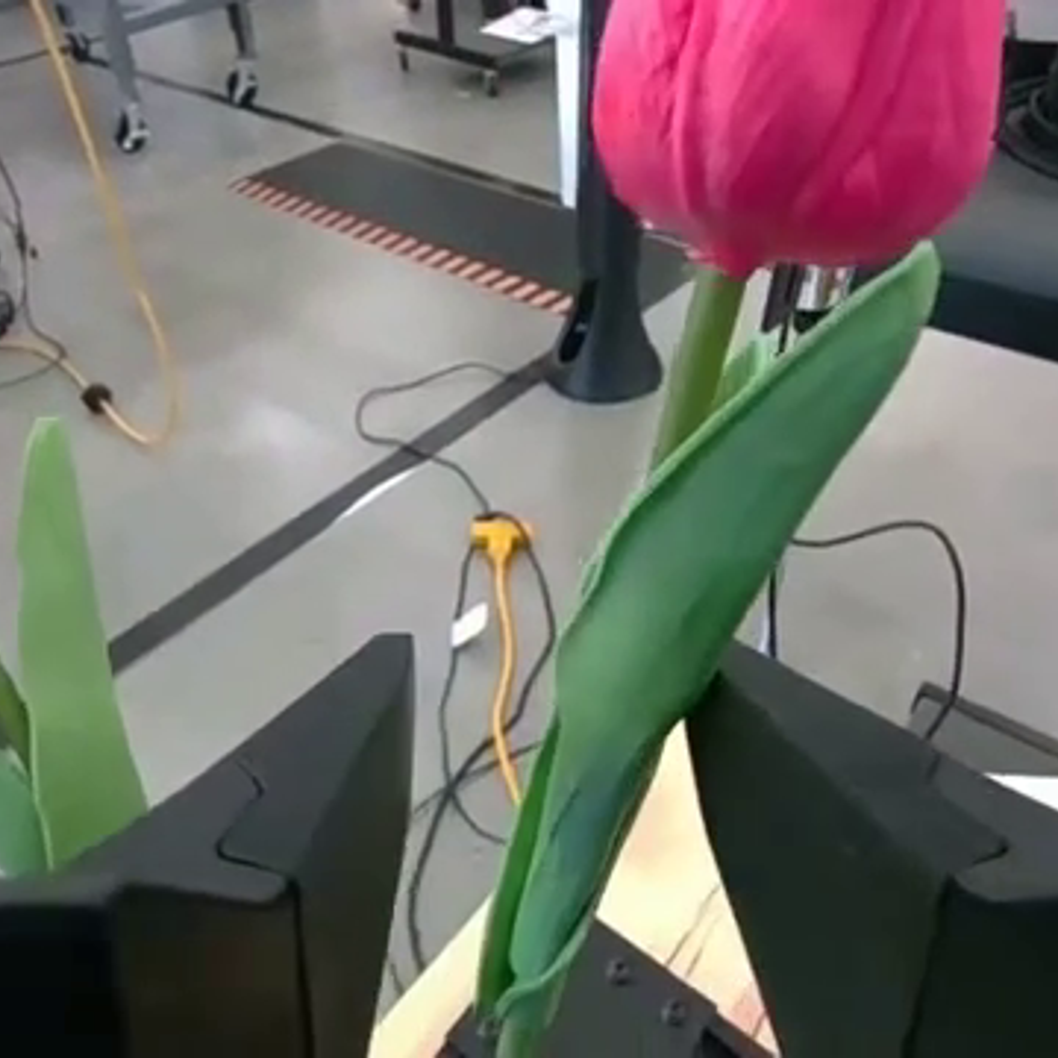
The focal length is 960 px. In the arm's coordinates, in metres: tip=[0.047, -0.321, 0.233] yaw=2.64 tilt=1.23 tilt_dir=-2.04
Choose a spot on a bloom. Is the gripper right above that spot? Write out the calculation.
Bloom: at (794, 119)
Going straight down, the gripper lands at: (576, 686)
Error right in the image ≈ 0.020 m
Error up in the image ≈ 0.012 m
Image right, in the arm's axes = (cos(yaw), sin(yaw)) = (cos(2.64), sin(2.64)) = (-0.877, 0.481)
Image up, in the arm's axes = (-sin(yaw), cos(yaw)) = (-0.481, -0.877)
Move = error right * image right + error up * image up = 0.020 * (-0.877, 0.481) + 0.012 * (-0.481, -0.877) = (-0.023, -0.001) m
New position = tip + move = (0.047, -0.321) + (-0.023, -0.001) = (0.024, -0.322) m
Distance to move = sqrt((-0.023)^2 + (-0.001)^2) = 0.023 m
Lined up (within 0.02 m)? 0.023 >= 0.02, so no
